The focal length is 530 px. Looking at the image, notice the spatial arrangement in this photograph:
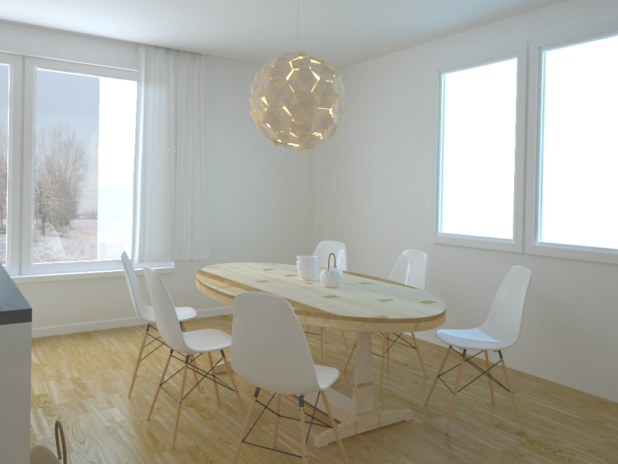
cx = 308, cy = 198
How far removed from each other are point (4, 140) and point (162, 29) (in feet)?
5.48

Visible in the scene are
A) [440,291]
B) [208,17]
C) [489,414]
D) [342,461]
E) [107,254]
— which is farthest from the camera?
[107,254]

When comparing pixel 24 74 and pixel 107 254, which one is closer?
pixel 24 74

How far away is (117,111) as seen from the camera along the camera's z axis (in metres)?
5.14

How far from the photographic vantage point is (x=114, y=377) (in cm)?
372

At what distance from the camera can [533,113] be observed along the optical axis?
3.92 m

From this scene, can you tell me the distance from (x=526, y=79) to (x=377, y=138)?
1.73 m

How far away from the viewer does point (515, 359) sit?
4.08 m

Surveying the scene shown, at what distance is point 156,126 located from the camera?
518 cm

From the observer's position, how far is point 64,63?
4.84 m

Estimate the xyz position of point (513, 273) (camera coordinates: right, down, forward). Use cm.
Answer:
(125, 46, 327)

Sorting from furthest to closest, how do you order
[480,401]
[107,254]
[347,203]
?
[347,203] → [107,254] → [480,401]

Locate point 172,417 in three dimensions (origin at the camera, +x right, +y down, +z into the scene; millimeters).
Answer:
(-787, 1268, 3088)

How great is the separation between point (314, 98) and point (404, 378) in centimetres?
210

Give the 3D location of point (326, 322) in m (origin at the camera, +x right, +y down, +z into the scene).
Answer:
(0.08, 0.60, 2.61)

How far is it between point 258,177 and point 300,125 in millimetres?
2727

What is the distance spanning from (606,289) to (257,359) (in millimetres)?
2510

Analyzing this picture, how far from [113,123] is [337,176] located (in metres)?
2.39

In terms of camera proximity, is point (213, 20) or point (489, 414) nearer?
point (489, 414)

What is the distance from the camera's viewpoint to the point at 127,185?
520 cm

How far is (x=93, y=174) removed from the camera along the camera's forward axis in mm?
5027

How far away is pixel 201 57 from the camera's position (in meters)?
5.44

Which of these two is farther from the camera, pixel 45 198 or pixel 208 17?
pixel 45 198
